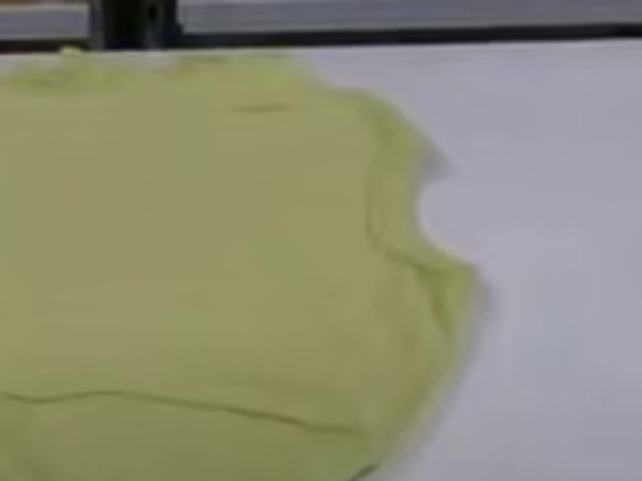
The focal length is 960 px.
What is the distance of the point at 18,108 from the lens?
55.6 centimetres

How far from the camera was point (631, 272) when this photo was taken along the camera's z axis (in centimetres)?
40.7

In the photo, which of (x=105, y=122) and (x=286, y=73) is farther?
(x=286, y=73)

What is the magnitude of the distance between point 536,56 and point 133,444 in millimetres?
482

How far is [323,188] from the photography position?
0.461 meters

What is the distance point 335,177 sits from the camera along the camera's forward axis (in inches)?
18.71

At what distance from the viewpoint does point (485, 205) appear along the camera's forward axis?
0.461 meters

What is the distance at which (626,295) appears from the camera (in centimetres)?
38.9

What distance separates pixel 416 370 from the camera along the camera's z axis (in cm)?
33.1

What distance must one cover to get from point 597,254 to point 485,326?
0.081m

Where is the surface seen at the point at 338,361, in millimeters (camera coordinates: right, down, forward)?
(5, 41, 331)

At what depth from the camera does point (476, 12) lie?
46.33 inches

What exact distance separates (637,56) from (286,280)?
15.49 inches

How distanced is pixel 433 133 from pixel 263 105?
97 millimetres

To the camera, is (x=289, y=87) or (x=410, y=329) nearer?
(x=410, y=329)

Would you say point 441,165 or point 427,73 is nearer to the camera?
point 441,165

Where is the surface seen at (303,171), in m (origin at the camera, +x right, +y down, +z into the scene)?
(-0.010, -0.033, 0.479)

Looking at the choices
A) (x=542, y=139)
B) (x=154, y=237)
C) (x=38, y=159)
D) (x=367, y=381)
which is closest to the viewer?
(x=367, y=381)

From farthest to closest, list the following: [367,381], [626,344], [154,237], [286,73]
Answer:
[286,73], [154,237], [626,344], [367,381]

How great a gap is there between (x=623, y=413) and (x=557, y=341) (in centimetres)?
4.4

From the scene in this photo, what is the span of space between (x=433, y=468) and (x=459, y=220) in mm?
178

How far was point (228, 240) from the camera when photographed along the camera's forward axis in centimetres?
41.3

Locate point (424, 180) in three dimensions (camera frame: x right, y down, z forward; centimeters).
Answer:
(4.7, -2.8, 48.6)
